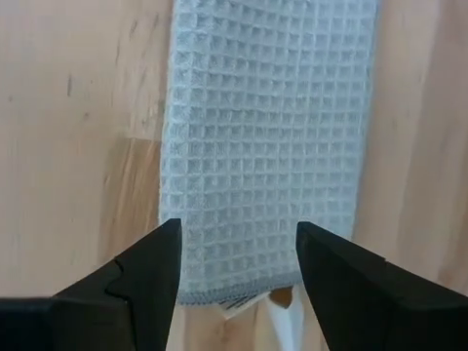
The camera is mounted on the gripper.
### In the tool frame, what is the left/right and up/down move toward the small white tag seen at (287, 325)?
1.3 inches to the right, 3.4 inches down

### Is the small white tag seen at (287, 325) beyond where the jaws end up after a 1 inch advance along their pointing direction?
Yep

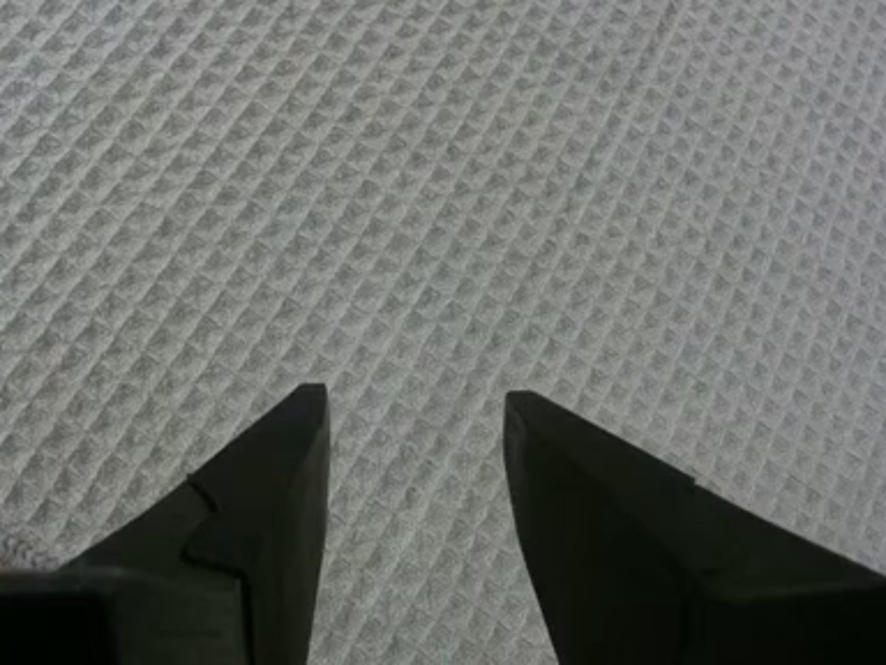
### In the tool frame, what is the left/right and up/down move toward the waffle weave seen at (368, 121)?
0.2 inches to the left, 1.2 inches up

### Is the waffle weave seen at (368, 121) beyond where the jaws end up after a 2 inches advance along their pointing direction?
Yep

